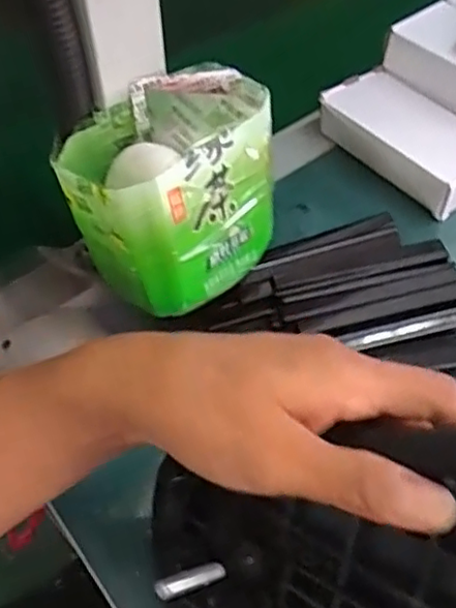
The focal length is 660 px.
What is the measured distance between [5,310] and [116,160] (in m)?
0.14

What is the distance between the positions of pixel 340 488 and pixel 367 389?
3.4cm

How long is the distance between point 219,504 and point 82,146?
0.20 metres

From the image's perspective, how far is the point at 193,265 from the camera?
1.120 feet

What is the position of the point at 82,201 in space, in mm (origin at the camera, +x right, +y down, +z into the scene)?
(-73, -52, 326)

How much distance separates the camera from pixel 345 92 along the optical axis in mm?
516

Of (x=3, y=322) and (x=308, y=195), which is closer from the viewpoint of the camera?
(x=3, y=322)

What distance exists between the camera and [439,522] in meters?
0.21

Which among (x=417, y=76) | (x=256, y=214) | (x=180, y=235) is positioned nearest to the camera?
(x=180, y=235)

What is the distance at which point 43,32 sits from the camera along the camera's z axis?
34.92 inches

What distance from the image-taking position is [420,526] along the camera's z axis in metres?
0.21

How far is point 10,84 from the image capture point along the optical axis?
986mm

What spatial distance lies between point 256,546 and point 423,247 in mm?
238

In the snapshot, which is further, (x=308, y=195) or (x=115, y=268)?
(x=308, y=195)

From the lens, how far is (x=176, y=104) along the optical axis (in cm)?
32.8

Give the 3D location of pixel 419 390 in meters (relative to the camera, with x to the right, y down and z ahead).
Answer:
(0.065, 0.029, 0.233)

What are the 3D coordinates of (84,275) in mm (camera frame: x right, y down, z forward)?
(-96, -19, 435)

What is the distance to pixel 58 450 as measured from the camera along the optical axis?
0.25 metres

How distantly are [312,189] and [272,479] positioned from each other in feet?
1.00

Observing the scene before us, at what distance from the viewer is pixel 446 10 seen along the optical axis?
1.706ft

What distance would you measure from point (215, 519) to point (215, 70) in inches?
8.75

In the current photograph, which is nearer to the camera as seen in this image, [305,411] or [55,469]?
[305,411]

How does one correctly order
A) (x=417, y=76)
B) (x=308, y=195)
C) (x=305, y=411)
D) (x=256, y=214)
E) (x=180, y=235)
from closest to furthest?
(x=305, y=411) → (x=180, y=235) → (x=256, y=214) → (x=308, y=195) → (x=417, y=76)
